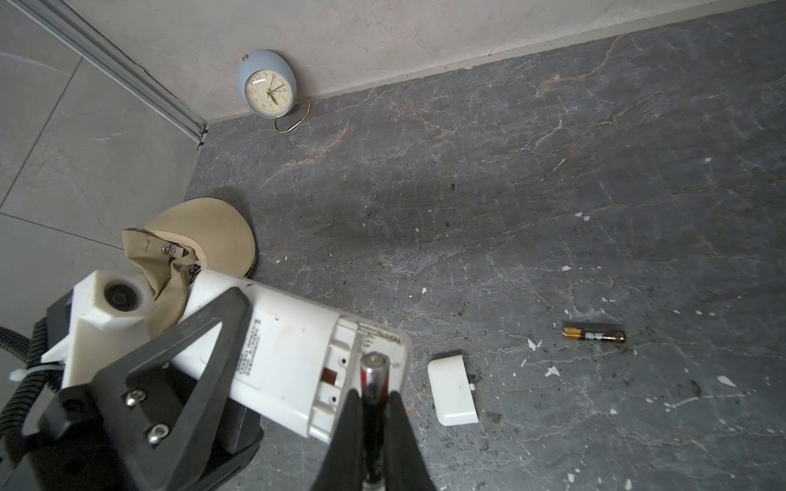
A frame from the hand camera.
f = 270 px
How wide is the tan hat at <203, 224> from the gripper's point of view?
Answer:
8.9cm
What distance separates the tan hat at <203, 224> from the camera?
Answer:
42.6cm
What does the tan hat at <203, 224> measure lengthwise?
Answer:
15.4cm
